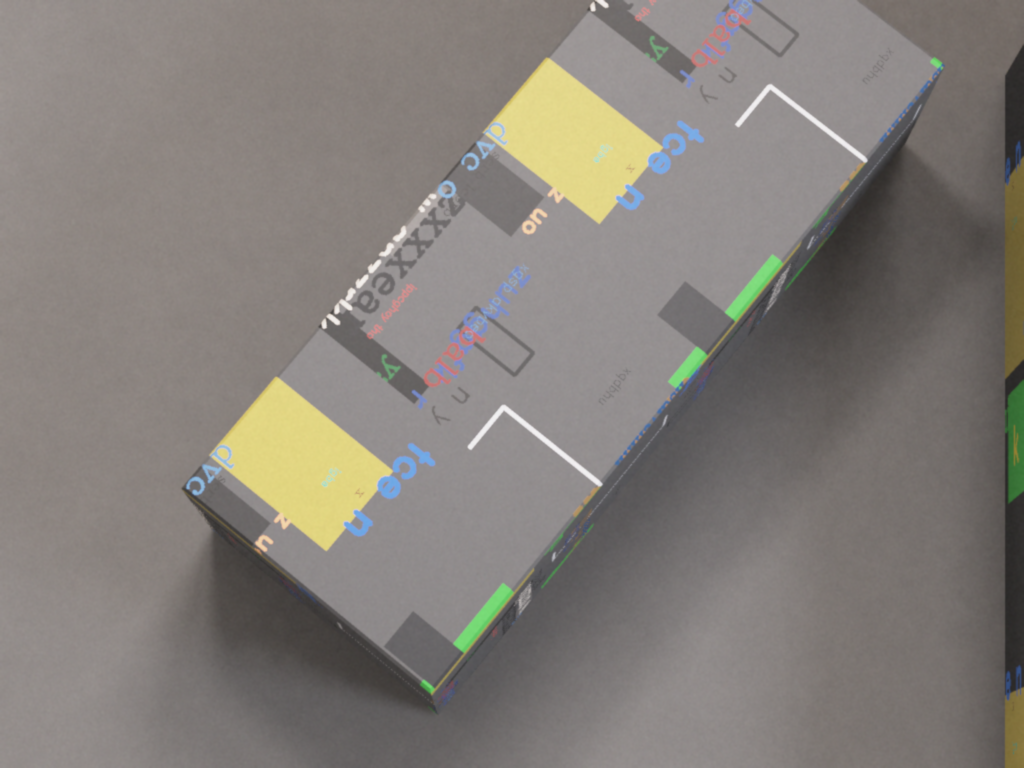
**What distance is the box at (555, 315) from the camera at, in meters?**
0.652 metres

**How far does the camera sit from the surface at (960, 311), in meters?**
0.723 metres

**What's the depth to the surface at (843, 4), in meters?**
0.667 metres

**What depth does the camera see the surface at (588, 313) at, in meters?**
0.652 metres

